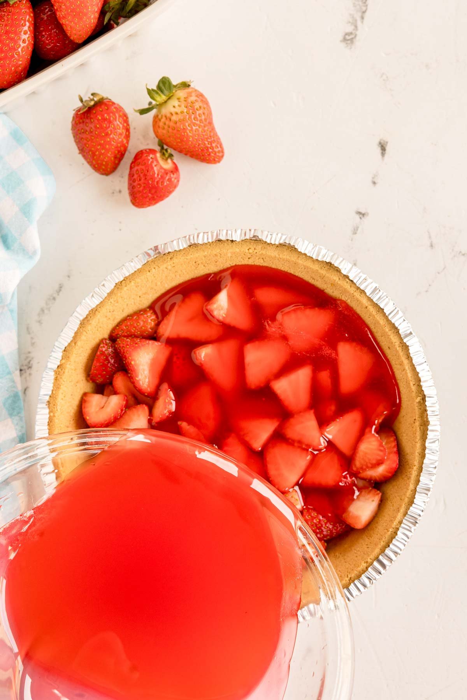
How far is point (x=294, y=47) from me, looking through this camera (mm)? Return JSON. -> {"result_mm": 600}
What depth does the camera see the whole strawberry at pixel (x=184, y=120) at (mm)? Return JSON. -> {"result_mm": 570}
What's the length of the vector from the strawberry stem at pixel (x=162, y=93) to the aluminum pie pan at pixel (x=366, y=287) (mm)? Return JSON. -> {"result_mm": 165}
